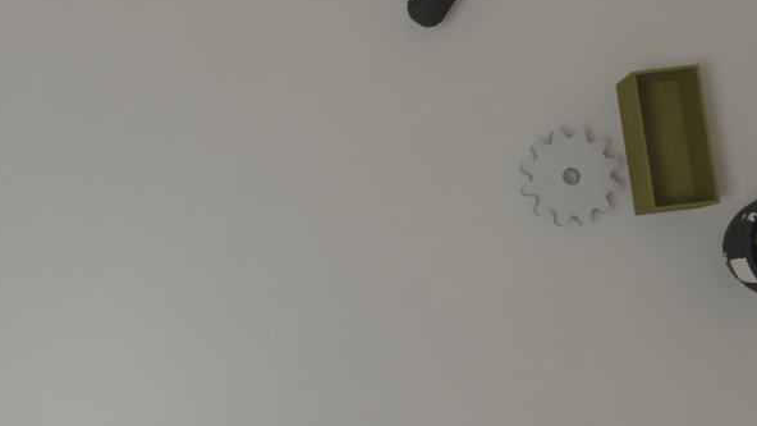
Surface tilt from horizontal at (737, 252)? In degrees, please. 88
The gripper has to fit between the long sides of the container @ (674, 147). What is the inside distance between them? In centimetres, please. 3.2
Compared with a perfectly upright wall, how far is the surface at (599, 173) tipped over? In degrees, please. 90
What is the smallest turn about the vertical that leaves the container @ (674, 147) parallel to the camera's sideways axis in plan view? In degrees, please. 83
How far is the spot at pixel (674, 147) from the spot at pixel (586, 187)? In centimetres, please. 5.6
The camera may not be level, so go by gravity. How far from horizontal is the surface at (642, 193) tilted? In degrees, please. 90
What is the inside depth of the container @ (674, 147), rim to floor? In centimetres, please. 2.8
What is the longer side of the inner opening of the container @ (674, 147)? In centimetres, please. 7.0
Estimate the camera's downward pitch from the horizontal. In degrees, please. 85
